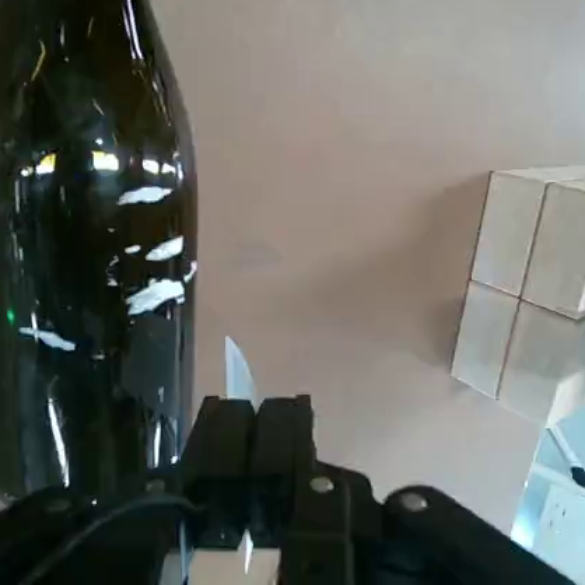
(1) Which is more close to camera, the wooden block at (490, 311) or the bottle?
Solution: the bottle
(2) Do you know how wide the wooden block at (490, 311) is in mm?
Solution: 44 mm
(3) Tell me how far it is between the wooden block at (490, 311) and the bottle at (73, 175). In mm, please.
Solution: 399 mm
